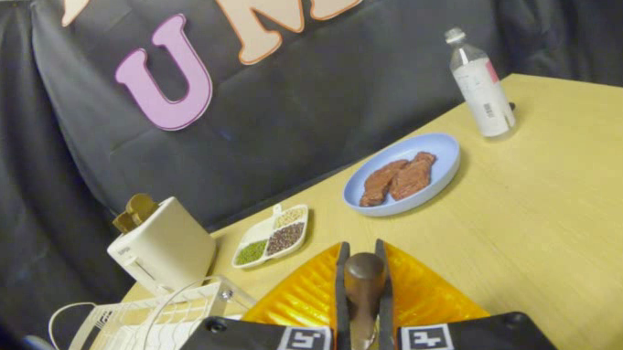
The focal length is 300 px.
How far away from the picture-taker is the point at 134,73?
0.765 metres

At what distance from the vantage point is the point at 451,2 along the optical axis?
20.78 inches

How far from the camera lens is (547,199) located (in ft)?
0.772

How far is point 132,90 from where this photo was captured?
2.581 ft

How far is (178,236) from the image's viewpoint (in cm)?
53.2

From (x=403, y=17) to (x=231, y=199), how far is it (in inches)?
29.39

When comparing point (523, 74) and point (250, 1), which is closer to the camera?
point (523, 74)

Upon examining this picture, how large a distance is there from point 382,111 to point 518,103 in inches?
13.22

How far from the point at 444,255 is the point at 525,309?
0.117 m

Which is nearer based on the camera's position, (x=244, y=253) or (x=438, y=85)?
(x=244, y=253)

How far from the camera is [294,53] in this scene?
0.684 m

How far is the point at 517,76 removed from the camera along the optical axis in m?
0.572

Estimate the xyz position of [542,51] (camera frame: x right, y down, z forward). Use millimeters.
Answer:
(563, -334, 513)

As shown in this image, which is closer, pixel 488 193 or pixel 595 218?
pixel 595 218

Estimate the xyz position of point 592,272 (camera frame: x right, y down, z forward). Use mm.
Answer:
(198, 99, 137)

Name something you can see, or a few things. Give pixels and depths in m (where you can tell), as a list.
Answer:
- spoon (365,288)
- water bottle (482,86)
- white wire dish rack (139,338)
- amber ribbed plate (308,300)
- cream toaster (162,244): 0.469 m

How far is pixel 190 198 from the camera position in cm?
90.6

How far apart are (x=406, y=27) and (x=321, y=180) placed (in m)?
0.509
